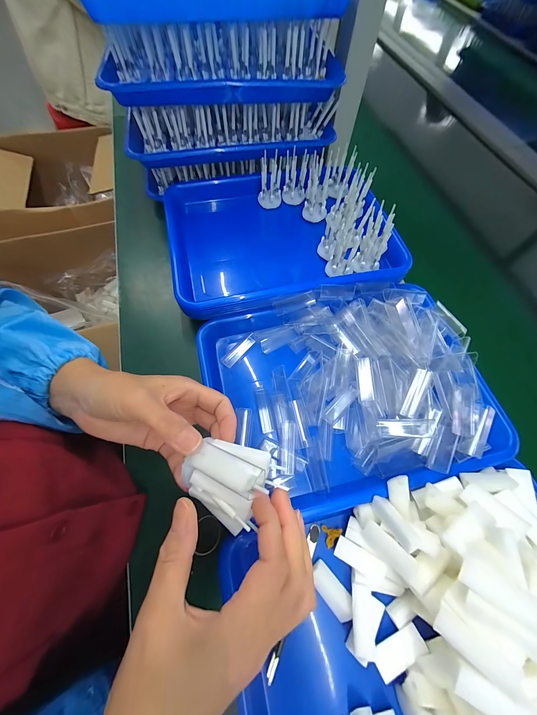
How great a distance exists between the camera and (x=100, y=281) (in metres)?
0.844

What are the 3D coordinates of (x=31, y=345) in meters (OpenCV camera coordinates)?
(-0.213, -0.011, 0.231)

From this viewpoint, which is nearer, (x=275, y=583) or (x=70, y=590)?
(x=275, y=583)

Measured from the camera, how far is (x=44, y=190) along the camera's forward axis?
1024 millimetres

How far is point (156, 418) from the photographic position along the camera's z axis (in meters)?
0.196

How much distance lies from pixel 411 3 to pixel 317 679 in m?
2.224

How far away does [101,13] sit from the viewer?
0.272 m

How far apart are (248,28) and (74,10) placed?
3.079ft

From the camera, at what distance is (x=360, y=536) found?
253 mm

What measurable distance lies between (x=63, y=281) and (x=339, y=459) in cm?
96.4

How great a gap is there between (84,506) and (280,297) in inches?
11.45

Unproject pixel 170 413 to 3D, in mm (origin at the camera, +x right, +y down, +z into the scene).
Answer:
(-76, 44, 201)

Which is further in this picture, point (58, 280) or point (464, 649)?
point (58, 280)

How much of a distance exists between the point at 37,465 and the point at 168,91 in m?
0.449

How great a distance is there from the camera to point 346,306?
354 mm

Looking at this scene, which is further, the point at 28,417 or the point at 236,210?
the point at 236,210

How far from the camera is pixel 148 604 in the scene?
0.482ft

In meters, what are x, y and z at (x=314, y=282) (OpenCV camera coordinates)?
(0.060, -0.099, 0.340)

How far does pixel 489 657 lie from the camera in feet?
0.551

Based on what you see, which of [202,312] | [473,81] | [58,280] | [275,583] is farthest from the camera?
[473,81]

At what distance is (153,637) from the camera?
13.9 cm

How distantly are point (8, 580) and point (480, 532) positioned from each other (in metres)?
0.332

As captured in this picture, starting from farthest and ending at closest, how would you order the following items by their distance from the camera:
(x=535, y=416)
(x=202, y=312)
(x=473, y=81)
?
1. (x=473, y=81)
2. (x=535, y=416)
3. (x=202, y=312)
